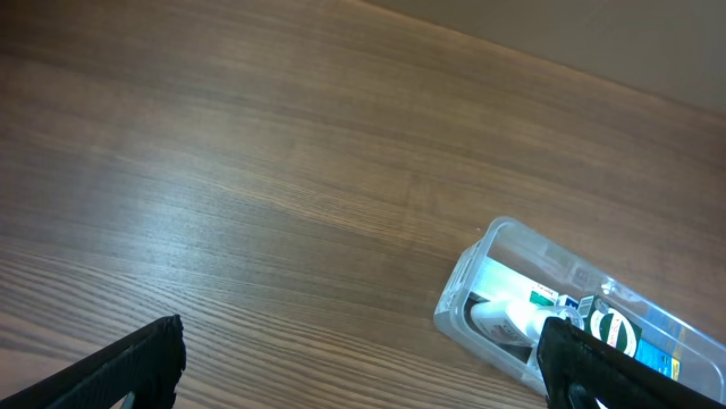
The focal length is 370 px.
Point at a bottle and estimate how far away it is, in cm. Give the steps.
Location: (507, 318)
Opposite edges: (526, 301), (526, 345)
Size in the image = 345 - 301 = 44 px
Real size ≈ 4.4 cm
Distance from the camera = focal length · real size / size in the image = 370 · 4.4 / 44 = 37.0 cm
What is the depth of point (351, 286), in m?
0.432
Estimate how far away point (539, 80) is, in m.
0.601
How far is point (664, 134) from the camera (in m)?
0.604
